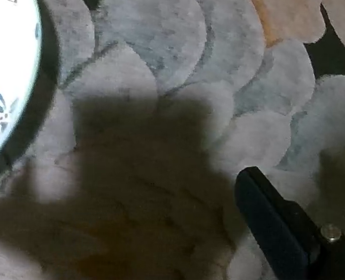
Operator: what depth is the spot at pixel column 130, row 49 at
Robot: 0.196 metres
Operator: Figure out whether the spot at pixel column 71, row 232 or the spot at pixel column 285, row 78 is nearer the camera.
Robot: The spot at pixel column 71, row 232
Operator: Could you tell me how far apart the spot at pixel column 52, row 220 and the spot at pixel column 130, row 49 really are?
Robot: 0.119 metres
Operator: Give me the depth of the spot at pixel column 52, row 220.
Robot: 0.163 metres
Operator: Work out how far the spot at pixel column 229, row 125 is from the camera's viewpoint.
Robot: 0.213 metres
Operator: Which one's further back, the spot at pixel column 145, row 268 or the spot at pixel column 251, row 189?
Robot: The spot at pixel column 145, row 268
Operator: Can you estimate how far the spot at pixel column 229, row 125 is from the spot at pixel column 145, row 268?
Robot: 0.110 metres
